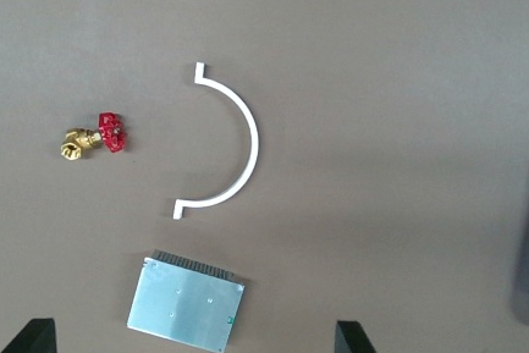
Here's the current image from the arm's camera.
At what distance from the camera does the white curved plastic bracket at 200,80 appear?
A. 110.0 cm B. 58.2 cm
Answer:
B
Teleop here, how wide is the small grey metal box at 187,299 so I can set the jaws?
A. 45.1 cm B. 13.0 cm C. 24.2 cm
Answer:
B
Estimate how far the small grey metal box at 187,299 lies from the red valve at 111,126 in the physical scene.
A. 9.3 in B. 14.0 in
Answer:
A
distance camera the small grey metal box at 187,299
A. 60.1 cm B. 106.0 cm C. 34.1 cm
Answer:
A
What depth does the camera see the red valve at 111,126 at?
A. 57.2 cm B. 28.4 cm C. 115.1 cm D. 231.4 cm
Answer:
A
